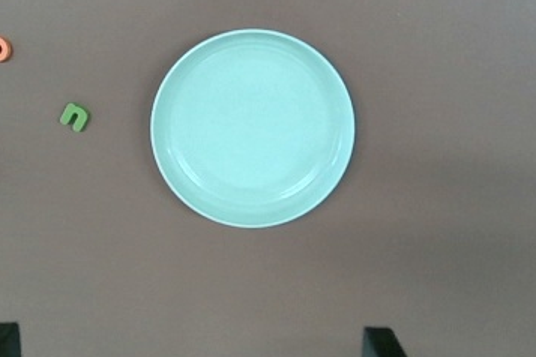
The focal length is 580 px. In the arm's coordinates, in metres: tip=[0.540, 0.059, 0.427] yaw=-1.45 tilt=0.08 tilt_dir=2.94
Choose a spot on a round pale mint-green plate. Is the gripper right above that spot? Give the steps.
Round pale mint-green plate: pixel (252, 114)
Spot straight below the gripper: (230, 105)
Offset right in the picture ≈ 0.021 m
Offset up in the picture ≈ -0.010 m
Picture right, in the arm's axes = (cos(yaw), sin(yaw)) = (cos(-1.45), sin(-1.45)) = (0.121, -0.993)
Picture up, in the arm's axes = (-sin(yaw), cos(yaw)) = (0.993, 0.121)
Move = offset right × picture right + offset up × picture up = 0.021 × (0.121, -0.993) + (-0.010) × (0.993, 0.121) = (-0.007, -0.022) m
Goal = tip + move = (0.540, 0.059) + (-0.007, -0.022) = (0.533, 0.037) m
Distance to move = √((-0.007)² + (-0.022)²) = 0.023 m
Lined up (within 0.02 m)? 0.023 ≥ 0.02, so no
